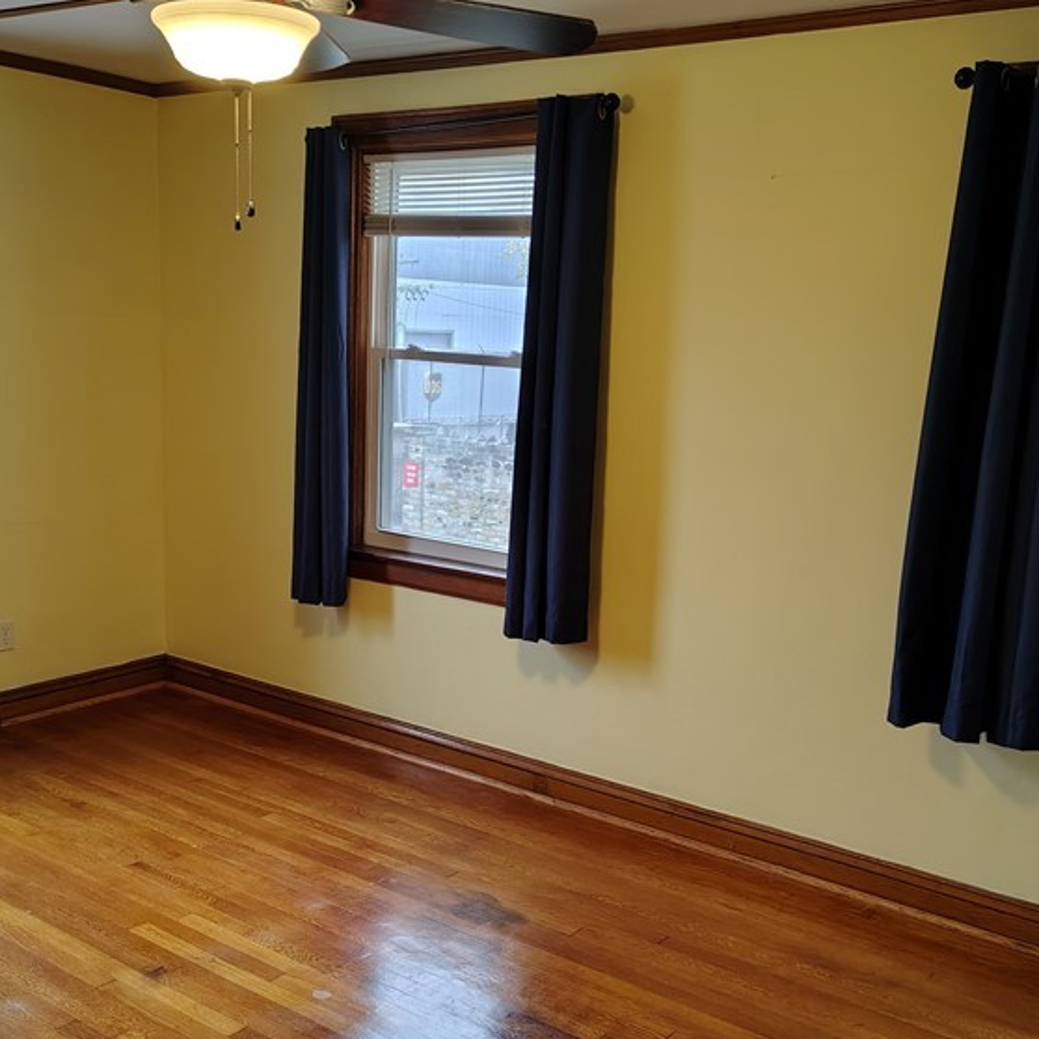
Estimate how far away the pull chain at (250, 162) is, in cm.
233.2
